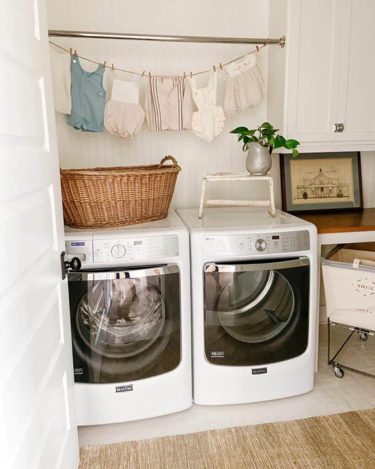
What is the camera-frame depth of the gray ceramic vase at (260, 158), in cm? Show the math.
Edge pixels: (258, 142), (258, 175)
True size parallel to the image plane ≈ 16.9 cm
Size in the image = 175 − 142 = 33 px
Focal length ≈ 420 px
Depth = focal length × true size / size in the image = 420 × 16.9 / 33 = 215.1 cm
